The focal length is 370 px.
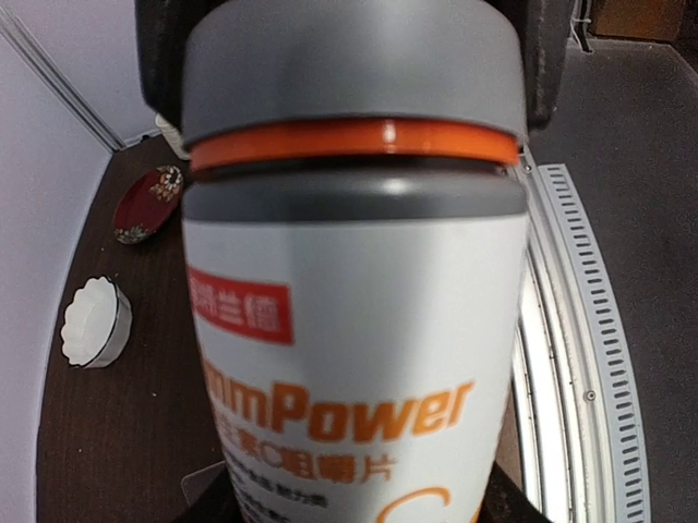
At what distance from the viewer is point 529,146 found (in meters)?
0.43

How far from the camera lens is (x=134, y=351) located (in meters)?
0.43

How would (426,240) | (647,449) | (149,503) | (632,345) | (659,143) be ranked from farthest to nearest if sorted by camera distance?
(659,143)
(149,503)
(632,345)
(647,449)
(426,240)

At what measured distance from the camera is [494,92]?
0.04 m

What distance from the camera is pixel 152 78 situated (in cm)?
4.4

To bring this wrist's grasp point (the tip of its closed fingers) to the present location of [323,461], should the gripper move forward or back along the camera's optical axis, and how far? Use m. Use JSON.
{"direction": "back", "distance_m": 0.051}

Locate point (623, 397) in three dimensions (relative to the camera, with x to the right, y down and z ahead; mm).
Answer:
(256, 121, 280)

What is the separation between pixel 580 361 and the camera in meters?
0.31

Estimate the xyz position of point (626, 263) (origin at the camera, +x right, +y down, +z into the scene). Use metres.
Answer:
(0.297, -0.011, 0.334)

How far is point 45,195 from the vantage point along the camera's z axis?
525mm

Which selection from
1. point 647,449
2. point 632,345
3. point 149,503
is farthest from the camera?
point 149,503

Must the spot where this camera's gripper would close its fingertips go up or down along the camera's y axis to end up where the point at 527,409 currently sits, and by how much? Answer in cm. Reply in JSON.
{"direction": "down", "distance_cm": 7.4}

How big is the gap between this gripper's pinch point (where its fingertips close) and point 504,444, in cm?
26.3

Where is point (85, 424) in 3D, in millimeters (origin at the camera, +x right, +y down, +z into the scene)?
(-395, 219, 398)

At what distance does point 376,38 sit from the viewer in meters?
0.03

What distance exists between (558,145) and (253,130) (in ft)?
1.63

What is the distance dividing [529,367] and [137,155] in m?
0.78

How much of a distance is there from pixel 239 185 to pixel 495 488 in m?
0.07

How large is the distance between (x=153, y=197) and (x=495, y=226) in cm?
63.7

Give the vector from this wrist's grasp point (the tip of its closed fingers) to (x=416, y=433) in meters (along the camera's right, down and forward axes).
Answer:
(0.006, -0.034, -0.052)

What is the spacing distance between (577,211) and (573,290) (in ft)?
0.33

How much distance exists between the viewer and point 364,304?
0.04 meters

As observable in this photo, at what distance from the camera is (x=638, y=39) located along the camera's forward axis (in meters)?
0.48

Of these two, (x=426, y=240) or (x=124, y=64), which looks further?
(x=124, y=64)

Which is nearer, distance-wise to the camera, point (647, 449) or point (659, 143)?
point (647, 449)

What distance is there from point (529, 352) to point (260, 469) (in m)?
0.34

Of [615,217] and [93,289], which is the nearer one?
[615,217]
